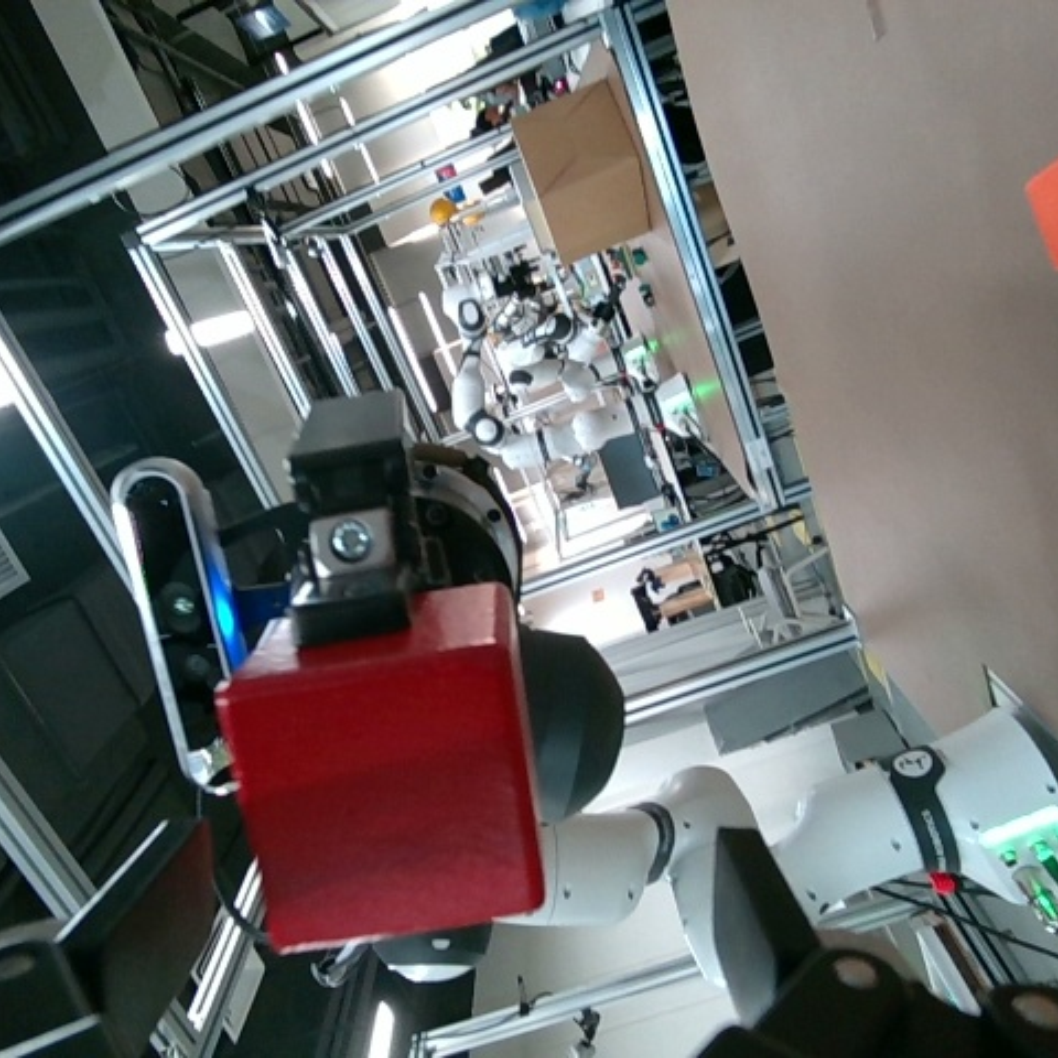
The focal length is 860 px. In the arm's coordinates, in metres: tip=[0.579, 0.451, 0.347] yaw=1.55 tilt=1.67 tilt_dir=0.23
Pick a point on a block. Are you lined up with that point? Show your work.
Block: at (378, 763)
Spot straight below the gripper: (469, 842)
Error right in the picture ~ -0.022 m
Error up in the picture ~ -0.002 m
Picture right, in the arm's axes = (cos(yaw), sin(yaw)) = (cos(1.55), sin(1.55)) = (0.021, 1.000)
Picture up, in the arm's axes = (-sin(yaw), cos(yaw)) = (-1.000, 0.021)
Move = error right * picture right + error up * picture up = -0.022 * (0.021, 1.000) + (-0.002) * (-1.000, 0.021) = (0.002, -0.022) m
New position = tip + move = (0.579, 0.451) + (0.002, -0.022) = (0.581, 0.429) m
Distance to move = sqrt(0.002**2 + (-0.022)**2) = 0.022 m
Lined up (within 0.02 m)? 0.022 >= 0.02, so no
